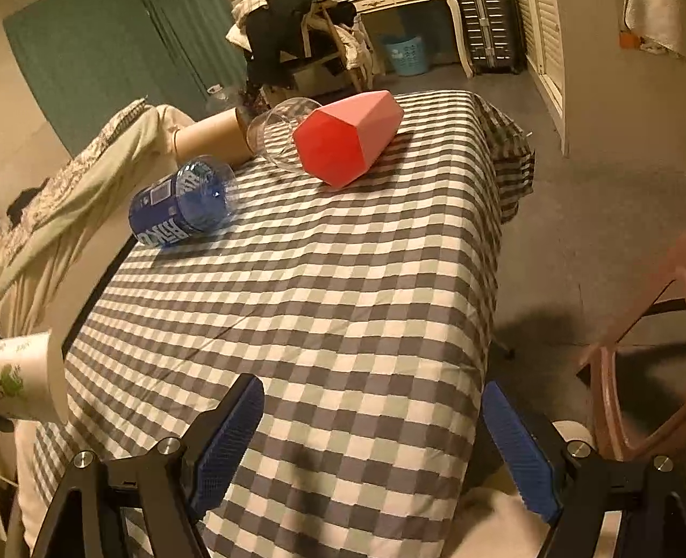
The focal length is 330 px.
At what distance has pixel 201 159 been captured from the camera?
0.271 meters

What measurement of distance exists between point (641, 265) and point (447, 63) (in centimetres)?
214.3

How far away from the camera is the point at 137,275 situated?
0.311m

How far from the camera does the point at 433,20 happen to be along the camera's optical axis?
5.707ft

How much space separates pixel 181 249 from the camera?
29.9 centimetres

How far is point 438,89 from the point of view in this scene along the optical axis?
1.718m

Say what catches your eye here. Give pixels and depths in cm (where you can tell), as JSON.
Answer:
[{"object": "tan cup", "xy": [211, 136], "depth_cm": 34.9}, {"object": "red faceted cup", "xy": [345, 136], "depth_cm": 22.2}, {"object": "checkered desk", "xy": [321, 295], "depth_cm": 18.3}, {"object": "grey-and-white checked cloth", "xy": [375, 252], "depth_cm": 19.2}, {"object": "clear glass", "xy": [281, 131]}, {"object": "blue bottle", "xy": [184, 204], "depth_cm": 26.0}]

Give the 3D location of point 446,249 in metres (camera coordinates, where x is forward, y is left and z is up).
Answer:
(0.170, -0.055, 0.016)

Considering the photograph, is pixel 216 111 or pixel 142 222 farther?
pixel 216 111

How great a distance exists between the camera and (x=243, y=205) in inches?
12.17

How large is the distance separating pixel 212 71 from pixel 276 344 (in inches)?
144.77

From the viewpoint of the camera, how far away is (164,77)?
8.555 feet

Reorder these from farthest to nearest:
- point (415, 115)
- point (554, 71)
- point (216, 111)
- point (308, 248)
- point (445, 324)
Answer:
point (216, 111) > point (554, 71) > point (415, 115) > point (308, 248) > point (445, 324)

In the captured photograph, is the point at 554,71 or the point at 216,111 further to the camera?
the point at 216,111

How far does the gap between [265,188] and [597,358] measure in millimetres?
543

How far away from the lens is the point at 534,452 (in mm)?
63

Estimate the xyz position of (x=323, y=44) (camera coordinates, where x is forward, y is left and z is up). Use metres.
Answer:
(1.472, 0.138, 1.271)

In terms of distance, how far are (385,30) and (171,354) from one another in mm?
2619
